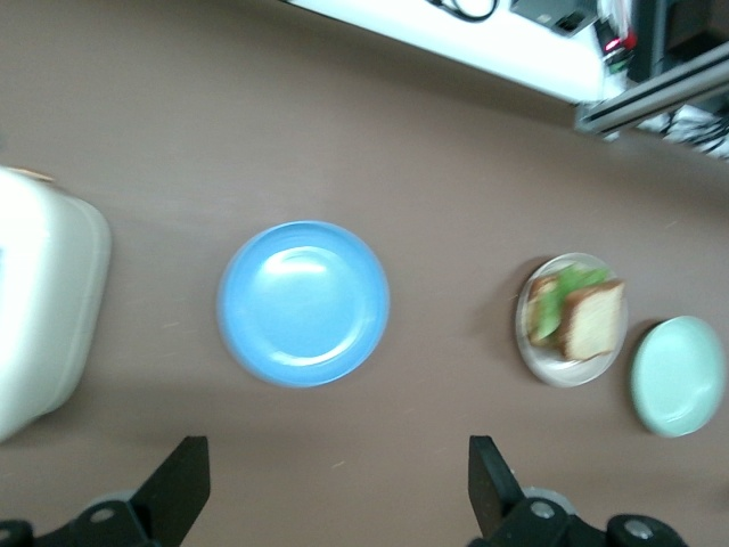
Input: how far left or right do the fingers have to go to be in line with the blue plate near (304, 295)
[A] right by 69 mm
[B] left by 69 mm
Output: B
Input: Is the blue plate near (304, 295) still farther away than 880 mm along the line the tool tip is pointing?
[A] No
[B] Yes
Output: A
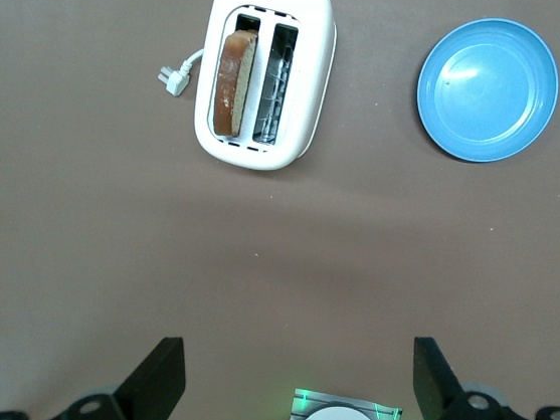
Input: how far left or right do the fingers have to go to be in line with the bread slice
[A] right by 73 mm
[B] left by 73 mm
Output: B
Input: Is the bread slice still farther away than 100 mm along the line the tool tip is pointing?
[A] Yes
[B] No
Output: A
